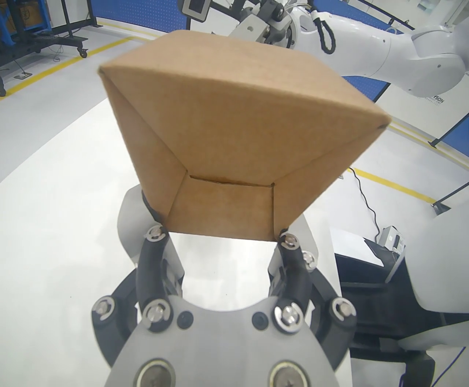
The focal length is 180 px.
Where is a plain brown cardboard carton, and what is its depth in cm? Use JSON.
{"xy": [235, 133], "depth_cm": 6.0}
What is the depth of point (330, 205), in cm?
133.0
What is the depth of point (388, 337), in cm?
52.1
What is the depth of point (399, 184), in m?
1.69
